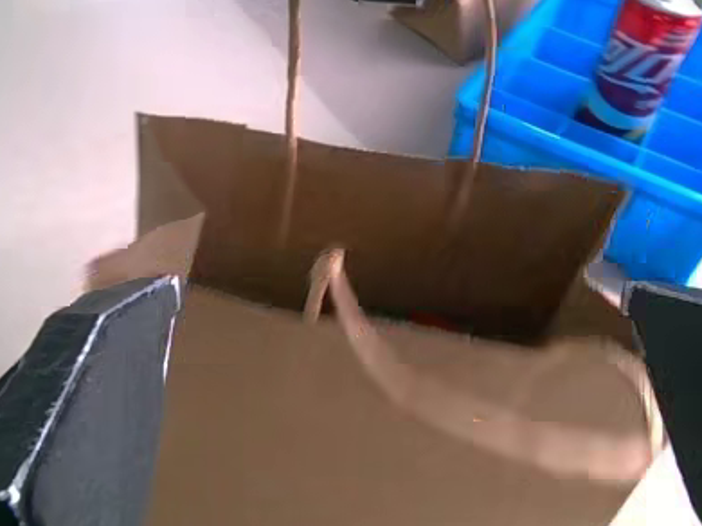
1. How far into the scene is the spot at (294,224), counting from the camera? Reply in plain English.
About 303 millimetres.
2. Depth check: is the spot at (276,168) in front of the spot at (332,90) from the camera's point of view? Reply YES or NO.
YES
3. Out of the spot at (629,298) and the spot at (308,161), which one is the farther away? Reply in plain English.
The spot at (308,161), it's more distant.
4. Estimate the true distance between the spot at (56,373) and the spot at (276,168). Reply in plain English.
Around 220 millimetres.
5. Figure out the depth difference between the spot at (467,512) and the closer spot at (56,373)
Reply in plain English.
About 208 millimetres further away.
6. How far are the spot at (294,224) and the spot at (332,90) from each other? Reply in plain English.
About 318 millimetres.
